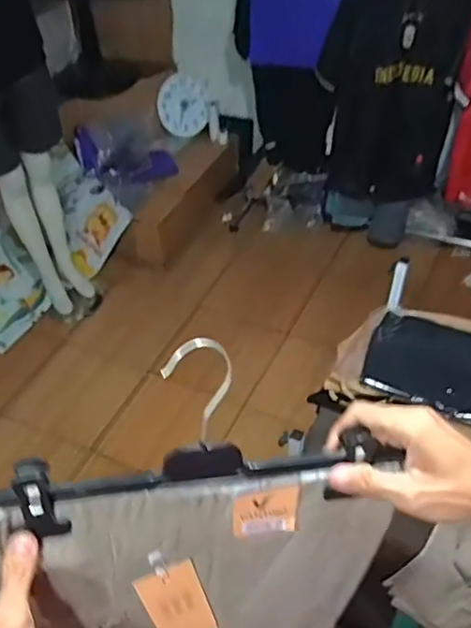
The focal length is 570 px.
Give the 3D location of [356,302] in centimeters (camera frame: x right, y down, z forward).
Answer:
(42.5, -1.1, 216.7)

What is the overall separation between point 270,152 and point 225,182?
281 millimetres

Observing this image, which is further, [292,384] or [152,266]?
[152,266]

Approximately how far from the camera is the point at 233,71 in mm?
2688

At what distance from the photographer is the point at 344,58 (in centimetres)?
216.0

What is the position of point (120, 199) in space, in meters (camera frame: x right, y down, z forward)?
(-0.449, -0.399, 2.354)

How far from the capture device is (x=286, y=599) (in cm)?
50.4

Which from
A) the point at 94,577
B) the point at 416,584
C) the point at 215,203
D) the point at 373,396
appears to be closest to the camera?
the point at 94,577

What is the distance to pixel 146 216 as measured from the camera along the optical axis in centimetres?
240.7

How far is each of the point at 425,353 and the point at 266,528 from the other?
112.0cm

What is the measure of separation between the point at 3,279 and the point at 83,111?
0.733 meters

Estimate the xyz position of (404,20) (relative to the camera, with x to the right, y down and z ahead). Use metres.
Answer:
(0.494, -0.831, 2.058)

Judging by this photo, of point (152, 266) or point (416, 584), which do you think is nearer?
point (416, 584)

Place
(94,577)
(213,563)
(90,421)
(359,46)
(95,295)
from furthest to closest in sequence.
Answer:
1. (95,295)
2. (359,46)
3. (90,421)
4. (213,563)
5. (94,577)

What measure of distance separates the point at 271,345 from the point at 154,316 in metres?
0.604

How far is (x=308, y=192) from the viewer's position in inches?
99.54

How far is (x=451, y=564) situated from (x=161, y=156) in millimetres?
2130

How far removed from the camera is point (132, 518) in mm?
409

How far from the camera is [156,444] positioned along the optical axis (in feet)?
5.874

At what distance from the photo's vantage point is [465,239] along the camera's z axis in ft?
7.805

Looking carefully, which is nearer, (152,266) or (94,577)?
(94,577)

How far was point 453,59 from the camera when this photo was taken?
6.706 feet

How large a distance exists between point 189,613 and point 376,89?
2.025m
